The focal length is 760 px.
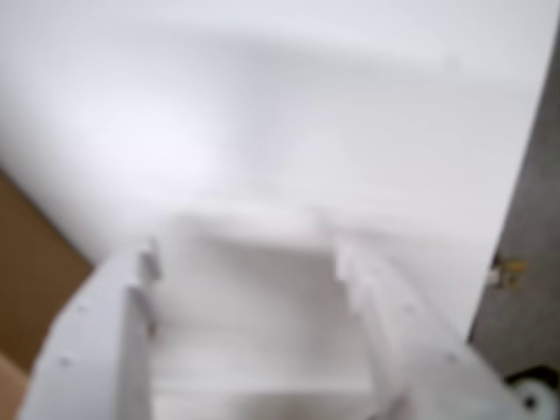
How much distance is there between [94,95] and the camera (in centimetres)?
21.0

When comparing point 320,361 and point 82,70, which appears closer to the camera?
point 82,70

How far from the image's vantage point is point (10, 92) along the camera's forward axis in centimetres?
20.9

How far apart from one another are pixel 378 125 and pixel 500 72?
0.035 metres

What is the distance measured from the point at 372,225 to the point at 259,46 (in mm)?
62

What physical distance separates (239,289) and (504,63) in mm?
109

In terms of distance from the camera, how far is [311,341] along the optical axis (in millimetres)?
263

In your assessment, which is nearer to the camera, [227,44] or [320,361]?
[227,44]

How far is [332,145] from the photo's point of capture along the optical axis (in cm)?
21.7

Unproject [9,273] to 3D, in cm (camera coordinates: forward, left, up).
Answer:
(20.4, 7.3, -2.0)

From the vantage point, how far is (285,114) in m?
0.211

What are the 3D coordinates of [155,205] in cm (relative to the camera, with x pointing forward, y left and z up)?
(23.0, 3.8, -0.2)

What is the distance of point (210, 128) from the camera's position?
21.4 centimetres

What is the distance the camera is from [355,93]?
20.7 cm

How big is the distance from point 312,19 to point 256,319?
108 millimetres

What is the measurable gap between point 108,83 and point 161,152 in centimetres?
2.5

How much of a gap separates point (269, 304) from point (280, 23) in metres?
0.099

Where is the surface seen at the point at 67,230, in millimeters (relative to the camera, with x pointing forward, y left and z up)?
(237, 66, -10)

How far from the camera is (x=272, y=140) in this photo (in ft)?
0.710

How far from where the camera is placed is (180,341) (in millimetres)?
262
